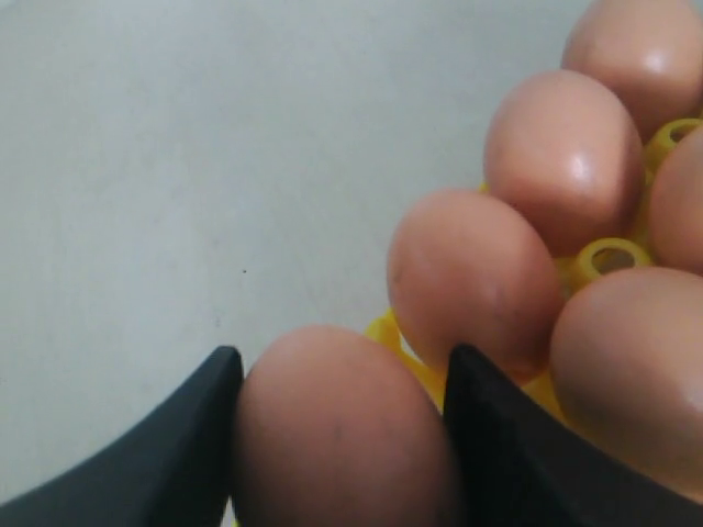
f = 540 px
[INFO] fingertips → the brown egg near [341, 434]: 2.7 cm
